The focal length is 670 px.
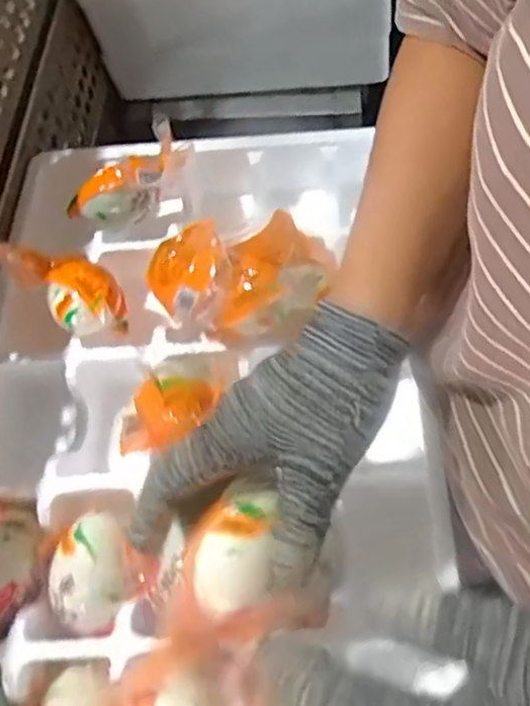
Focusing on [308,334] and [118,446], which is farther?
[118,446]

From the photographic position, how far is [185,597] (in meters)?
0.401

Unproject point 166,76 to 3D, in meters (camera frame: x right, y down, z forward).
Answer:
(-0.104, -0.290, 0.682)

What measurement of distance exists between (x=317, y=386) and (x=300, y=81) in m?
0.491

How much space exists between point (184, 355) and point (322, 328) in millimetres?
162

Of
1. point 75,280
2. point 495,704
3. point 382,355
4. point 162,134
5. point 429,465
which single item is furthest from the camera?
point 162,134

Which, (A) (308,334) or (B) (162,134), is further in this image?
(B) (162,134)

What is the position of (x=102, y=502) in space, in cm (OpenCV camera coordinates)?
(-9.6, 8.6, 44.6)

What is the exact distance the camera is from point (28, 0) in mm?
561

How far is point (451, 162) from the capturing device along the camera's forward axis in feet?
1.063

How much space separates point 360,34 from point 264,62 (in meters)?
0.102

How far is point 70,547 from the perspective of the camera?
418mm

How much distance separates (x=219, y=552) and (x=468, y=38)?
278 millimetres

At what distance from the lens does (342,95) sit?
0.694 m

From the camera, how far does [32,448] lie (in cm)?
49.0

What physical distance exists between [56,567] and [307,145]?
0.323 meters

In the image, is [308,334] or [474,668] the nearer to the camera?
[474,668]

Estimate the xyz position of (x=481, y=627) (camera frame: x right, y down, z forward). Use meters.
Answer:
(0.079, 0.096, 0.256)

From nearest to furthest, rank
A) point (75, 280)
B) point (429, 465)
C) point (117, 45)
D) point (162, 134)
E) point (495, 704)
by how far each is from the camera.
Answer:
point (495, 704), point (429, 465), point (75, 280), point (162, 134), point (117, 45)

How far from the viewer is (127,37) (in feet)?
2.085

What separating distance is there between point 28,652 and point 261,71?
0.528m

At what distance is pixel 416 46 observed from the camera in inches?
13.85

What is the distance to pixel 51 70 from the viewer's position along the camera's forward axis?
1.870 feet
